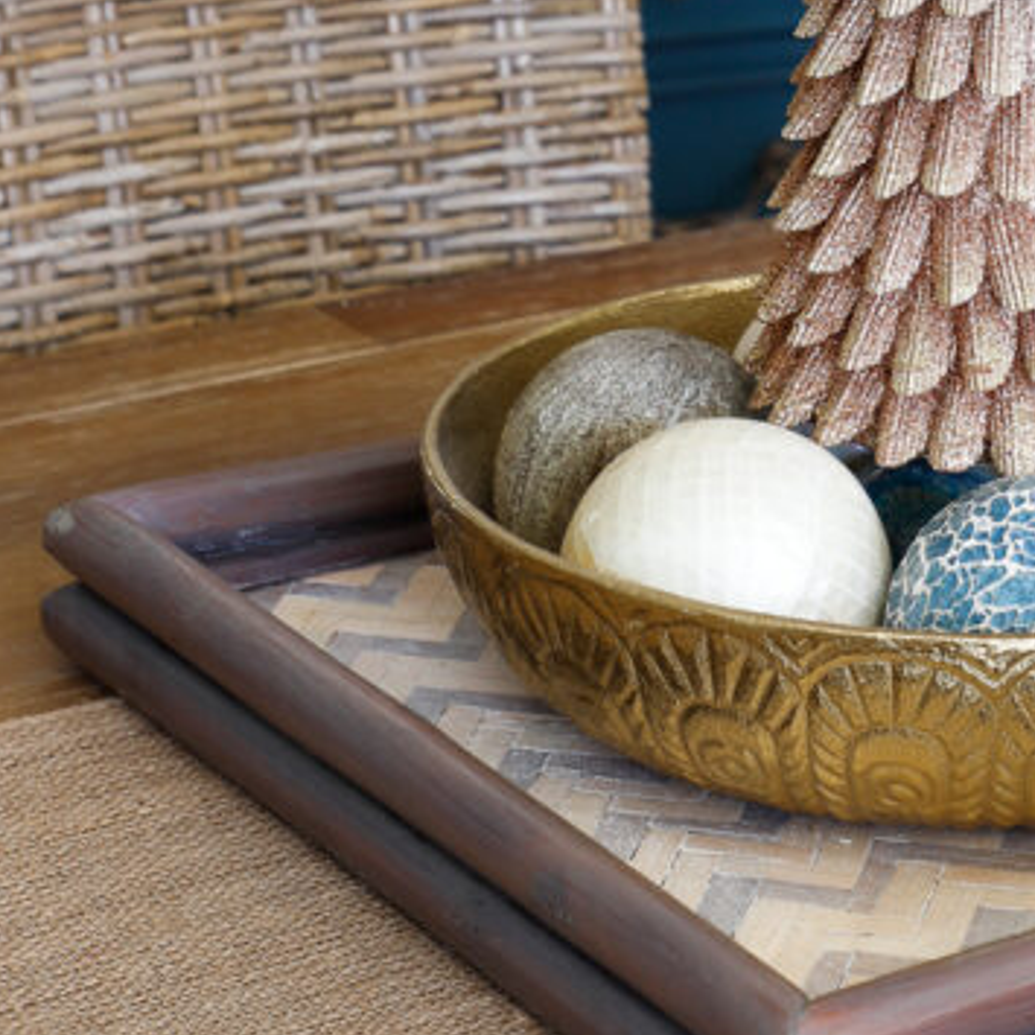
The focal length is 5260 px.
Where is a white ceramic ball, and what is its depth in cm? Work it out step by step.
Position in the image: (739, 526)
Opposite edges: (584, 494), (887, 552)
Size in pixels = √((887 − 584)² + (552 − 494)²) = 309 px
Physical size ≈ 10.1 cm
Distance from the camera = focal length × physical size / size in pixels = 5260 × 10.1 / 309 = 171.9 cm
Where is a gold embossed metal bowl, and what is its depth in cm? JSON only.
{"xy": [954, 689], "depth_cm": 167.6}
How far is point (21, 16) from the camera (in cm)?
215.6
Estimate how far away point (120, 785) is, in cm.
177.1
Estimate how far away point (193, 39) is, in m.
2.21
